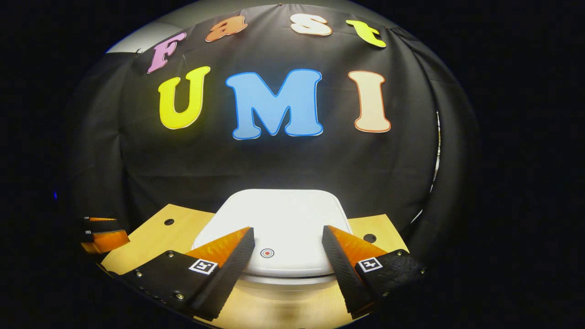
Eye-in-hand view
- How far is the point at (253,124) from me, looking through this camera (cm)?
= 46.8
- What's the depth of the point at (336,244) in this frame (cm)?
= 10.8
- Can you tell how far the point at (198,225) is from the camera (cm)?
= 44.9
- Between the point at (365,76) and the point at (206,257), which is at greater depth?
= point at (365,76)
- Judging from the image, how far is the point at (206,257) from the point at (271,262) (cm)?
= 6.9
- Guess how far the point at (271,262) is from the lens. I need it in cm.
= 11.7
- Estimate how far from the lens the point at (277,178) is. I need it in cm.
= 55.0
